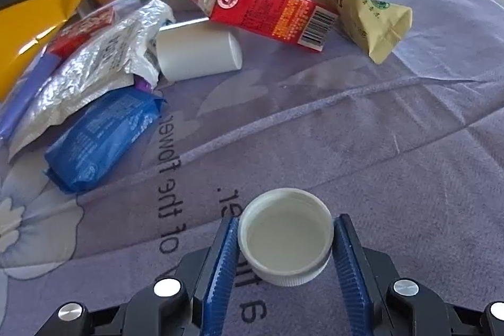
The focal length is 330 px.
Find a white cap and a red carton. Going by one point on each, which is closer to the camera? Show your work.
White cap: at (285, 243), depth ≈ 11.0 cm
Red carton: at (264, 6), depth ≈ 16.2 cm
Comparison: 11.0 < 16.2
Answer: white cap
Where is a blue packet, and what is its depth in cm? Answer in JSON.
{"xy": [102, 138], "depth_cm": 15.4}
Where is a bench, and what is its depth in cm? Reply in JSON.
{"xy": [466, 133], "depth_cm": 13.8}
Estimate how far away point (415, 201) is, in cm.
12.1
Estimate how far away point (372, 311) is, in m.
0.071
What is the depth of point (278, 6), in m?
0.166
